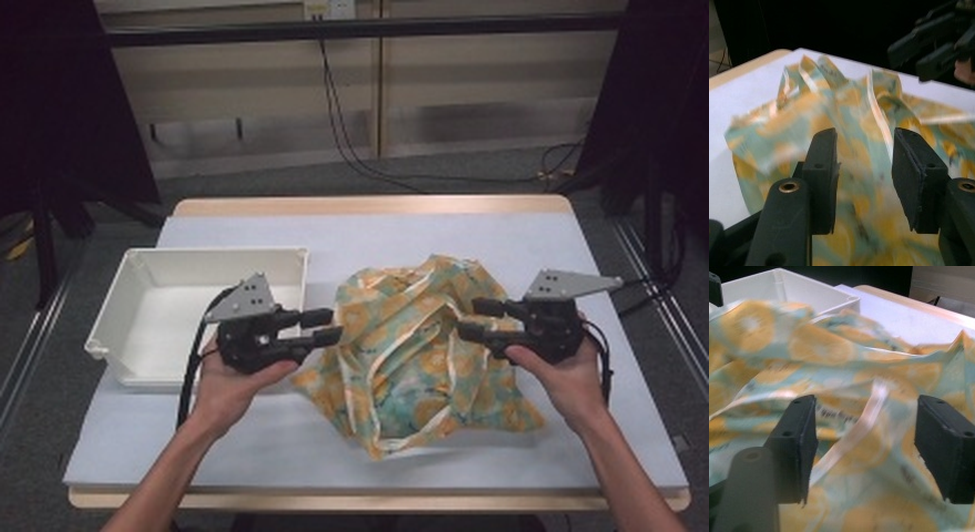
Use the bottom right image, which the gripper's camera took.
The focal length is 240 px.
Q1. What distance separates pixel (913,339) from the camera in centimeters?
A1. It's roughly 39 centimetres from the lens.

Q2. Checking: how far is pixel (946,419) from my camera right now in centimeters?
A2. It's 8 centimetres away.

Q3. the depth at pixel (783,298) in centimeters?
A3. Estimated at 54 centimetres.

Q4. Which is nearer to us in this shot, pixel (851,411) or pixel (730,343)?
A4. Pixel (851,411) is in front.

